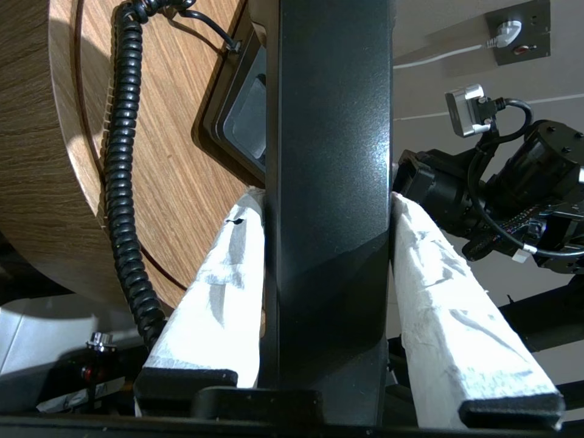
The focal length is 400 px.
depth order the point at (216, 149) vs the point at (22, 43) - farther: point at (216, 149)
the point at (317, 135) distance from lens (centimetres): 13
the point at (112, 195) depth from viewpoint (centimetres): 23
straight-line distance the point at (317, 135) to the point at (160, 165) (centimetres): 18
depth reading for the point at (291, 164) (centimetres): 13
range the point at (22, 43) to the point at (291, 164) (centimetres): 19
viewer distance to the point at (73, 240) (centimetres): 25
